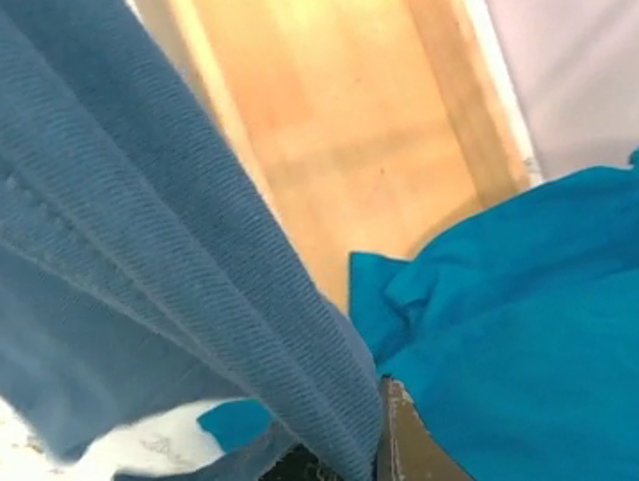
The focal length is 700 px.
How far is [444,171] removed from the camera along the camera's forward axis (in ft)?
1.921

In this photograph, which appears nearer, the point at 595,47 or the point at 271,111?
the point at 271,111

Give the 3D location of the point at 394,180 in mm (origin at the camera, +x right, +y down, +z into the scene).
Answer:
(60, -47, 560)

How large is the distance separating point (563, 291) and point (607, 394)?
134 mm

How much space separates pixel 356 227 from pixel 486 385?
0.608ft

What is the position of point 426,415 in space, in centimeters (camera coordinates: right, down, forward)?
(6.8, 11.1, 43.2)

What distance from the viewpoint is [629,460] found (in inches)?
10.40

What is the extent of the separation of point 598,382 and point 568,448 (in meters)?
0.046

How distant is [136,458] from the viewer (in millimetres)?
442

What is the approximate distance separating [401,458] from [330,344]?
0.074 ft

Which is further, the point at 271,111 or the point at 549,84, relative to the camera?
the point at 549,84

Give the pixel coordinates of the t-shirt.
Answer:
(168, 250)

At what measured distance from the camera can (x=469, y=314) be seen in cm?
51.8

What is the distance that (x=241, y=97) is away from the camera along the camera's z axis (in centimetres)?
51.2

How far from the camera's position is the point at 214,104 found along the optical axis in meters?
0.450

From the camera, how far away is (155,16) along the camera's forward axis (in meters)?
0.475

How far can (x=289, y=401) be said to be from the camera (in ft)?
0.328

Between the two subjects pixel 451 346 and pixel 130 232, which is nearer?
pixel 130 232
